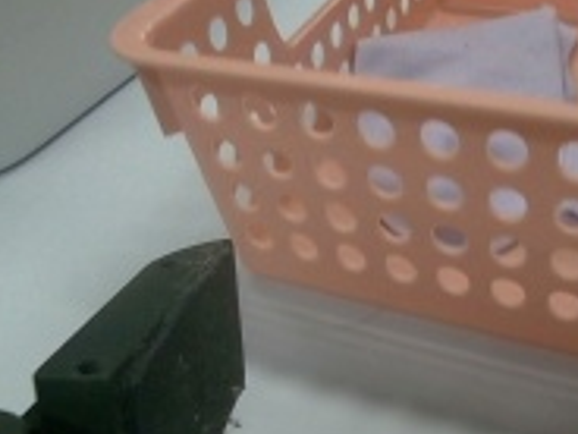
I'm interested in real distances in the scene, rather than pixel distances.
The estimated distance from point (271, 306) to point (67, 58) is 0.152 metres.
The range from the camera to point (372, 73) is 0.261 metres.
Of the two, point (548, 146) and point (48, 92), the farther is point (48, 92).
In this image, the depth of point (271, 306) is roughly 0.213 metres.
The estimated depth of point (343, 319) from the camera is 0.203 metres.
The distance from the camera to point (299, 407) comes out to 0.184 metres.
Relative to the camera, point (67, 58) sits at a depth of 0.302 metres.
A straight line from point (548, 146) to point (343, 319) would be 0.093 metres long.
